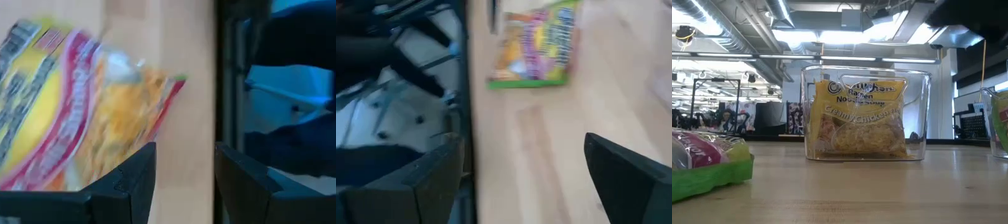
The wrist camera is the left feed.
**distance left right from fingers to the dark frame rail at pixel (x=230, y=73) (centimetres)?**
The side-to-side move that centers the gripper on the dark frame rail at pixel (x=230, y=73) is 4.7 centimetres right.

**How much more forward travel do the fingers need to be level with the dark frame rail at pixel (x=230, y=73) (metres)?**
The axial distance from the jaws to the dark frame rail at pixel (x=230, y=73) is 0.087 metres.

